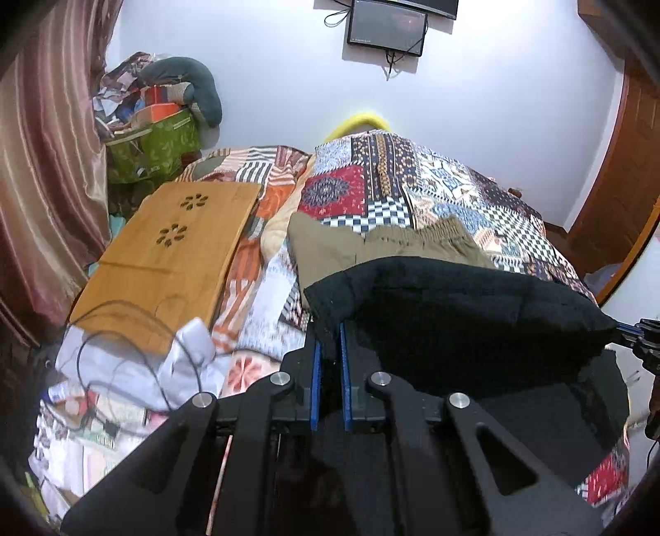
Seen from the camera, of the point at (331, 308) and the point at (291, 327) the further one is the point at (291, 327).
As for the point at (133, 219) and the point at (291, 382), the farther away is the point at (133, 219).
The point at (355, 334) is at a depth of 106 millimetres.
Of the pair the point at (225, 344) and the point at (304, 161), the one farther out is the point at (304, 161).
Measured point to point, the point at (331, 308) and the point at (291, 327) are 181 millimetres apart.
